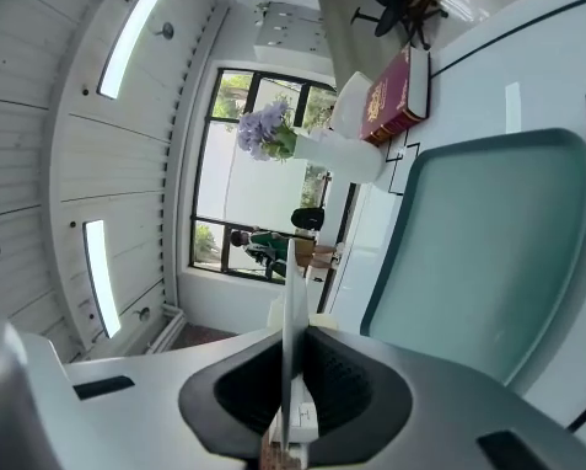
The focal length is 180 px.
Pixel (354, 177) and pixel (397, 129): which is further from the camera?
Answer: pixel (354, 177)
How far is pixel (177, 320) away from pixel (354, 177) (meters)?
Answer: roughly 3.821 m
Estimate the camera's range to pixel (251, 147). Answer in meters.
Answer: roughly 0.364 m
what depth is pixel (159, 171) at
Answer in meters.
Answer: roughly 2.398 m
